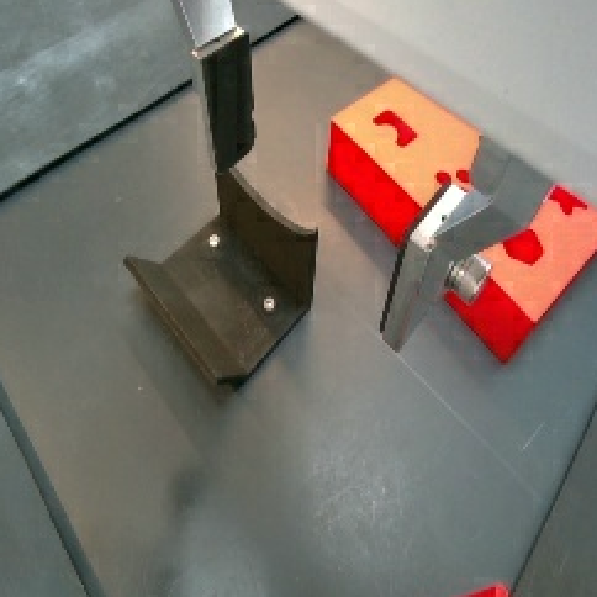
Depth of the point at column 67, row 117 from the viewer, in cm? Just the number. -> 41.7
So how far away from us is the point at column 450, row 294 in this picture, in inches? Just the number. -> 13.7
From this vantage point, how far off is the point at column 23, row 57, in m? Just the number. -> 0.394
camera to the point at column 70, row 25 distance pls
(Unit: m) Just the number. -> 0.415
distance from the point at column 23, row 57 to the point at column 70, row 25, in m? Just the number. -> 0.056
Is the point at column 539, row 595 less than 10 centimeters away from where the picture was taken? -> nope
